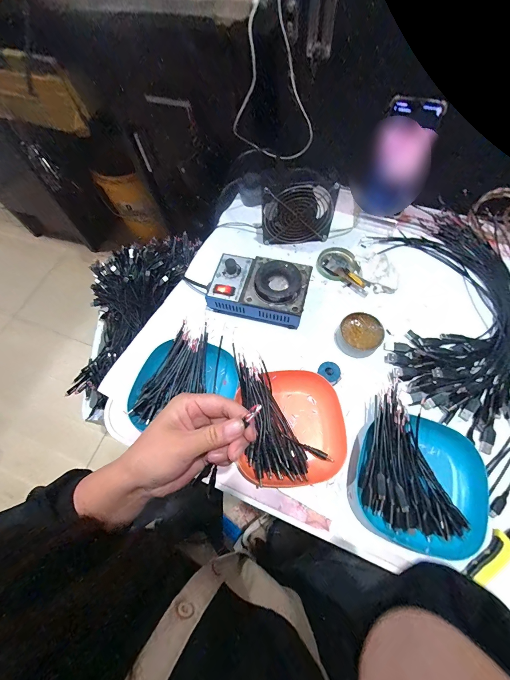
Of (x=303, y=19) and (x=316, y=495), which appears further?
(x=303, y=19)

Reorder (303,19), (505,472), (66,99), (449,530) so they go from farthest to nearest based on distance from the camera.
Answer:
1. (66,99)
2. (303,19)
3. (505,472)
4. (449,530)

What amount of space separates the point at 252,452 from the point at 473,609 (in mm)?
232

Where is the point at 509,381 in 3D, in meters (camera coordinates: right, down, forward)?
(0.345, 0.056, 0.391)

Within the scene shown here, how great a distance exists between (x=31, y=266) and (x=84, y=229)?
32.0 centimetres

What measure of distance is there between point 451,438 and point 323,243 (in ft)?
1.195

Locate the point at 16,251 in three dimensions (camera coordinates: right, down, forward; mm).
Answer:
(-928, -343, 1125)

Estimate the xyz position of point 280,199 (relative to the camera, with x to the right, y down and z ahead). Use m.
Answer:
(0.041, -0.222, 0.457)

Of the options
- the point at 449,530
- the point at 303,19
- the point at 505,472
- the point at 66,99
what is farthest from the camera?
the point at 66,99

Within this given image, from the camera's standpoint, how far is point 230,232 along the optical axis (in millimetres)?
543

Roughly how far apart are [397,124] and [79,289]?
1302 mm

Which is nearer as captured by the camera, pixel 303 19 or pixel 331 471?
pixel 331 471

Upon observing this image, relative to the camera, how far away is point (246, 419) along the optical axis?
25.6cm

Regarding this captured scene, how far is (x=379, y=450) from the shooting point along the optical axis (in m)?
0.343

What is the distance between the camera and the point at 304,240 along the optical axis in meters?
0.529

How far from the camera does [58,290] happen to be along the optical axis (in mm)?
1237

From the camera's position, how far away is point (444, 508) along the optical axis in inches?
12.97

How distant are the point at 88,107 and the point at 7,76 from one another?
14.3cm

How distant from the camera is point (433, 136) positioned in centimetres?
44.5

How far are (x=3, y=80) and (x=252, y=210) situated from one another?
1.735ft

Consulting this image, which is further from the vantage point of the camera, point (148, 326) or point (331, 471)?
point (148, 326)

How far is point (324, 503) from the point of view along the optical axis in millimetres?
351

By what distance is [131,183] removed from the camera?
1.006 metres
